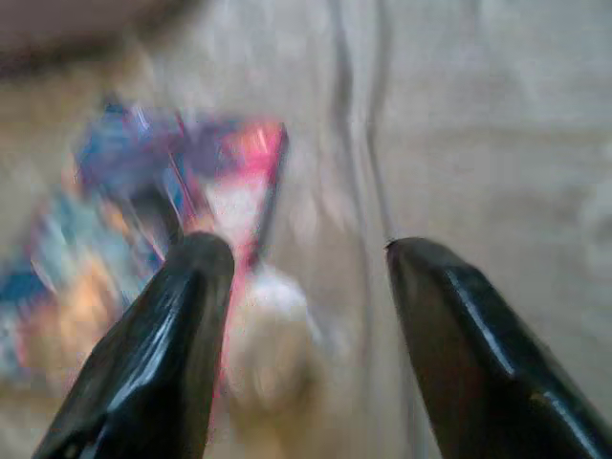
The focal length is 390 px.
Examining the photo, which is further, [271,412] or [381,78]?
[381,78]

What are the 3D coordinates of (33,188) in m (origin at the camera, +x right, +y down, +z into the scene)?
(-0.195, -0.027, 0.276)

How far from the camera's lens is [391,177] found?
0.28m

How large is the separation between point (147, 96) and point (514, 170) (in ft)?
0.98

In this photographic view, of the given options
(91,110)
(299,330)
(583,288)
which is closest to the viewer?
(299,330)

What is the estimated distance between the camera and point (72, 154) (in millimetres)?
290

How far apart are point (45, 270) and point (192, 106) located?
0.16 meters

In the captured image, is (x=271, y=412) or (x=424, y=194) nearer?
(x=271, y=412)

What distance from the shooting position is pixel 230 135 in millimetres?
293

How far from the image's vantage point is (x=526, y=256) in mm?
250

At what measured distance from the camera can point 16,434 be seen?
0.20 m

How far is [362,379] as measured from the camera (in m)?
0.20

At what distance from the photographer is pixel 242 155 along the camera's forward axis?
28.2 cm

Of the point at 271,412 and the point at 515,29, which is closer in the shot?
the point at 271,412

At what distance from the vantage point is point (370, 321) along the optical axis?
8.74 inches

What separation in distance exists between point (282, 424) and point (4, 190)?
25.4 cm

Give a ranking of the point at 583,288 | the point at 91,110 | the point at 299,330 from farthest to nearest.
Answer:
1. the point at 91,110
2. the point at 583,288
3. the point at 299,330

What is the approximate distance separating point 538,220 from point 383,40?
0.691 ft

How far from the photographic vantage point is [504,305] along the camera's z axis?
0.07 meters

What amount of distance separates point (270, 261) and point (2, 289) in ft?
0.52

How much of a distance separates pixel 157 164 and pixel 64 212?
2.67 inches

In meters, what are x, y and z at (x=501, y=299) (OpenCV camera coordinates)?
(0.035, 0.013, 0.068)

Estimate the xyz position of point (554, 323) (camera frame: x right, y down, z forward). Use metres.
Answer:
(0.149, 0.058, 0.228)
